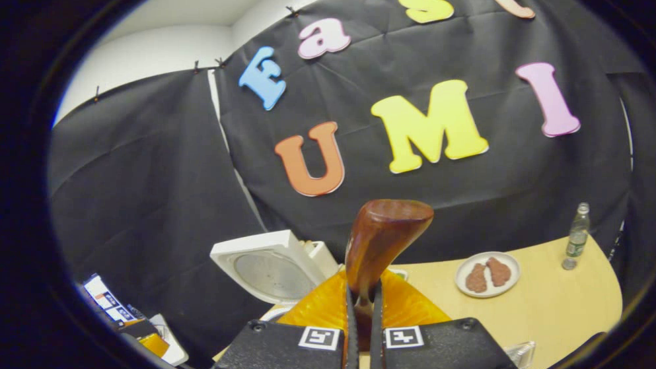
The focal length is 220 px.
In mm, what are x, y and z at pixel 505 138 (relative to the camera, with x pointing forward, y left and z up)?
(502, -570, 177)

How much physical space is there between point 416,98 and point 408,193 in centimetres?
39.0

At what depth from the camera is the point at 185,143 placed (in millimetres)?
882

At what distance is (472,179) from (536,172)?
0.255m

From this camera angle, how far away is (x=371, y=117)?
73.1 cm

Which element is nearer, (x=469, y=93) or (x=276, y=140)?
(x=469, y=93)

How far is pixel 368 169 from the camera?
2.548 ft

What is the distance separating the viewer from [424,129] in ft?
2.128

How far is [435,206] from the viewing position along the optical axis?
0.678 meters

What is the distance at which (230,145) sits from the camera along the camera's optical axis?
37.89 inches

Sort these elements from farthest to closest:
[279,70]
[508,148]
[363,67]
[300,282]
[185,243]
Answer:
1. [185,243]
2. [279,70]
3. [363,67]
4. [508,148]
5. [300,282]

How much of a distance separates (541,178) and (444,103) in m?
0.463

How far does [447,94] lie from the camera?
0.580 metres

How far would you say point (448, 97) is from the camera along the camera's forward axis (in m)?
0.581

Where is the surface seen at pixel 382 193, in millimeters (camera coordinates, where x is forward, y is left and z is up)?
(768, -202, -39)

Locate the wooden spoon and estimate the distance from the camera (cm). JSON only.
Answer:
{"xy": [380, 241], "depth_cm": 8.5}

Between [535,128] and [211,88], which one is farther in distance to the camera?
[211,88]

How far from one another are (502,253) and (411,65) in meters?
0.795
